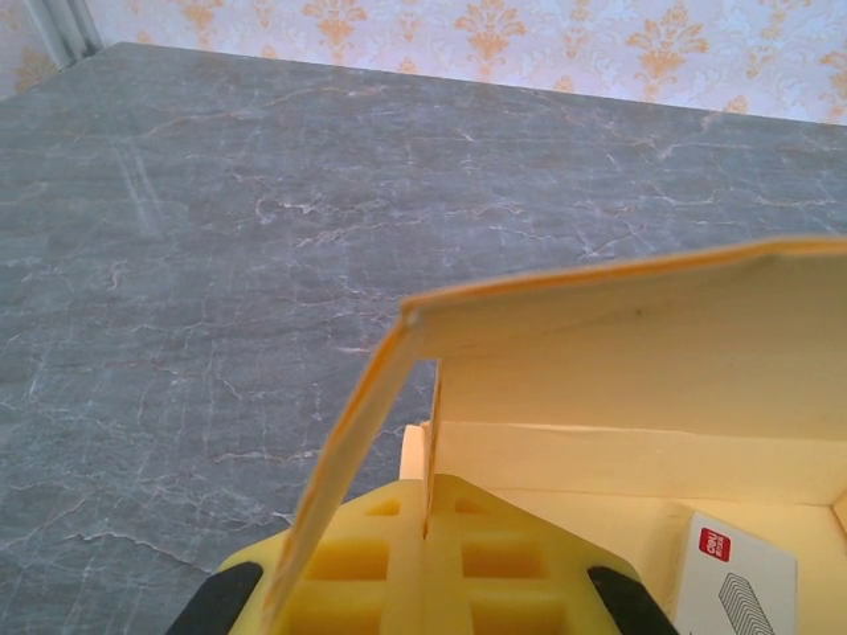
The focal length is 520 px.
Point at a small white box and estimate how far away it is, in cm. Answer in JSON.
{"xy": [736, 589], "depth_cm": 15.1}
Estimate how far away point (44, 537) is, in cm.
17.8
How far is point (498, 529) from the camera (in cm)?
7.3
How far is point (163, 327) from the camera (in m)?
0.247
